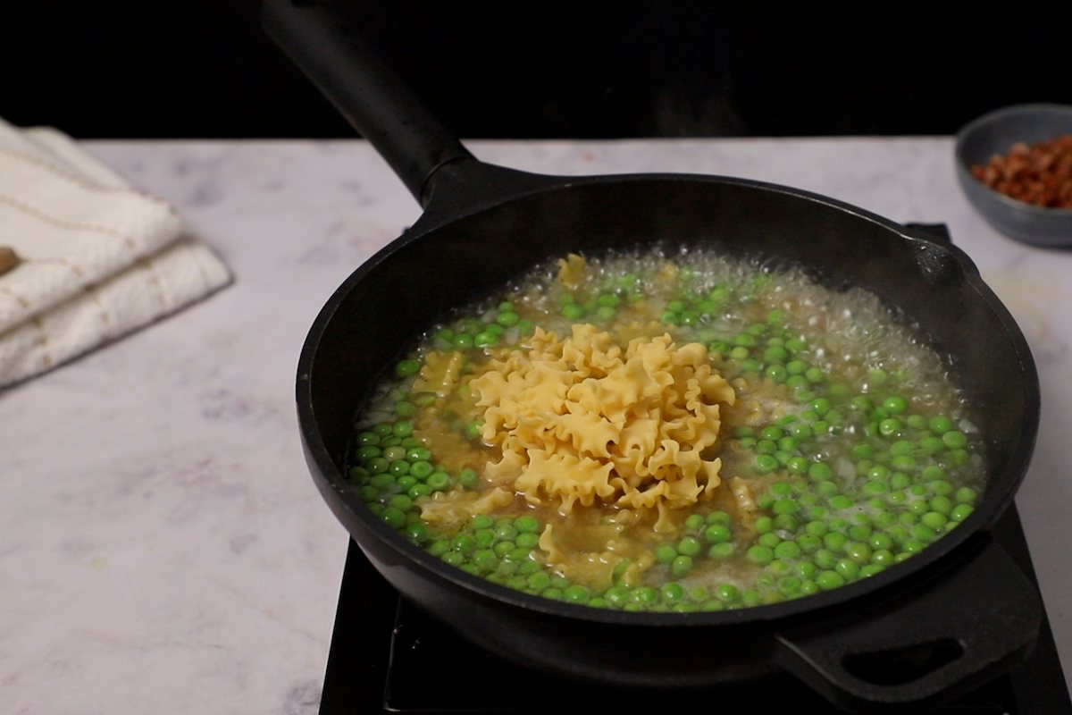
- Find the depth of the pan rim. Measure in cm. Return JSON.
- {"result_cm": 64.1}
- The pan rim, length end to end? Measure in cm. Return JSON.
- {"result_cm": 27.5}
